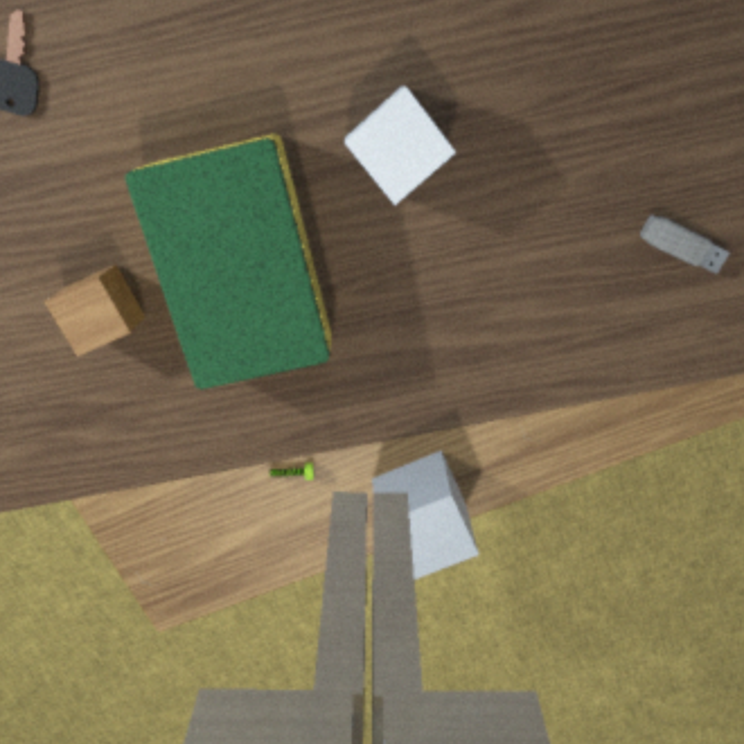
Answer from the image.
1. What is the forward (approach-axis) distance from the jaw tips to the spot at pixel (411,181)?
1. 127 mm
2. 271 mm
2.
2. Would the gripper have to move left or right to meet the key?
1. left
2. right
1.
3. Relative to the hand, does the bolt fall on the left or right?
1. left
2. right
1.
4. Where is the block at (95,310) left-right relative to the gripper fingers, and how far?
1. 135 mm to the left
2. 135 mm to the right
1.
